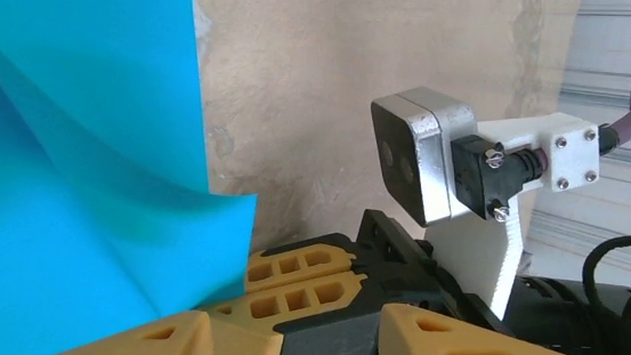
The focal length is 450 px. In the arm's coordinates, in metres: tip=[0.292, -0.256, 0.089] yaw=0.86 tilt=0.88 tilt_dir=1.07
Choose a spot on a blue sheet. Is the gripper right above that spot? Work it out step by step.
Blue sheet: at (78, 228)
Where the gripper would land: (125, 233)
Gap right in the image ≈ -0.011 m
Gap up in the image ≈ 0.004 m
Image right, in the arm's axes = (cos(yaw), sin(yaw)) = (cos(0.86), sin(0.86)) = (0.652, 0.758)
Image up, in the arm's axes = (-sin(yaw), cos(yaw)) = (-0.758, 0.652)
Move = gap right * image right + gap up * image up = -0.011 * (0.652, 0.758) + 0.004 * (-0.758, 0.652) = (-0.010, -0.006) m
Target = tip + move = (0.292, -0.256) + (-0.010, -0.006) = (0.282, -0.262) m
Distance to move = sqrt((-0.010)^2 + (-0.006)^2) = 0.012 m
Lined up (within 0.02 m)? 0.012 < 0.02, so yes
